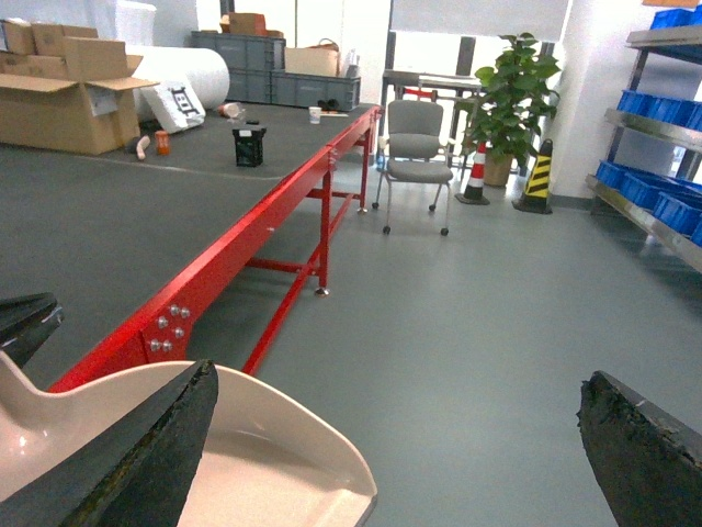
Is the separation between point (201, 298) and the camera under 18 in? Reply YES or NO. NO
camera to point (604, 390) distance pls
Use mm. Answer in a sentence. The z-distance from the camera to point (604, 390) is 92 mm.
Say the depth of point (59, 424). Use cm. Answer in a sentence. Relative to the camera, point (59, 424) sits at a depth of 25.1 cm.
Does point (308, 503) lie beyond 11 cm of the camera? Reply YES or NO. YES
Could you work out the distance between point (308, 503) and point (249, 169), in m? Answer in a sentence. The estimated distance from point (249, 169) to point (308, 503) is 1.438 m.
